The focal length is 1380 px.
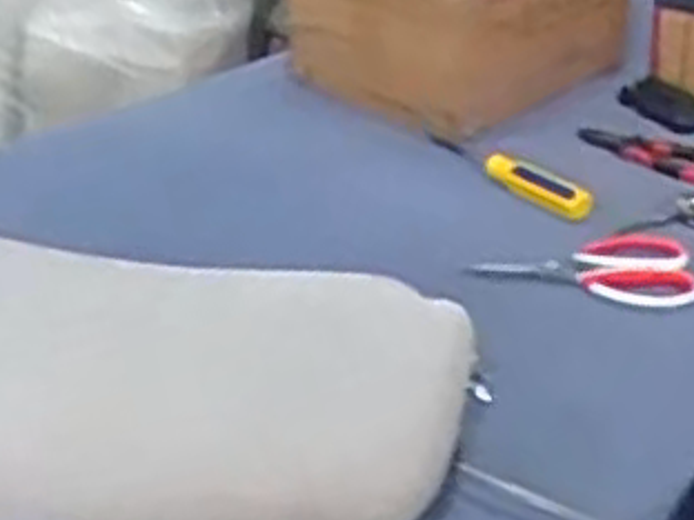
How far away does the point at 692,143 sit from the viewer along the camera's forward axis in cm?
129.6

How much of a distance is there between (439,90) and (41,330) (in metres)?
0.53

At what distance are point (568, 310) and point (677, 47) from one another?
1.355ft

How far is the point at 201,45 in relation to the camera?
2537mm

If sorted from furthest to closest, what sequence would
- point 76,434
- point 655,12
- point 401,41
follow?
point 655,12, point 401,41, point 76,434

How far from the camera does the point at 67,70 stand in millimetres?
2814

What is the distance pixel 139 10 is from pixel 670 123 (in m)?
1.27

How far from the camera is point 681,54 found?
1.35 m

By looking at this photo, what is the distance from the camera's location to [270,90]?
4.451 ft

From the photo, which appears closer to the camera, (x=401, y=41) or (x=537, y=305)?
(x=537, y=305)

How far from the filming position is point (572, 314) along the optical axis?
1058 millimetres

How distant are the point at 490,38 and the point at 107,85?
5.577 ft

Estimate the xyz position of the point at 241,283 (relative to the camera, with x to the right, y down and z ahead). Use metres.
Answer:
(-0.069, 0.015, 0.917)

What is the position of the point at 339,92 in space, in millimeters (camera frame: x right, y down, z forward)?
(-8, -166, 1356)

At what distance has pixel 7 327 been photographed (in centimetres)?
89.9

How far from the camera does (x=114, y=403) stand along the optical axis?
34.22 inches

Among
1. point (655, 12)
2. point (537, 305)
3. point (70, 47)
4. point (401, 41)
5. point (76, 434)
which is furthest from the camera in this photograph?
point (70, 47)

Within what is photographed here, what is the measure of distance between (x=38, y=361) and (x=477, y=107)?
22.35 inches

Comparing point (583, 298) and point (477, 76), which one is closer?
point (583, 298)

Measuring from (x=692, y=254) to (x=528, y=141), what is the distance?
24.9 cm

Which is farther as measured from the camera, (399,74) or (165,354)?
(399,74)

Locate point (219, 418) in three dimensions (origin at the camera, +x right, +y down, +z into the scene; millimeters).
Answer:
(-80, 99, 880)

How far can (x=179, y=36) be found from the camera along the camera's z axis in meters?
2.51
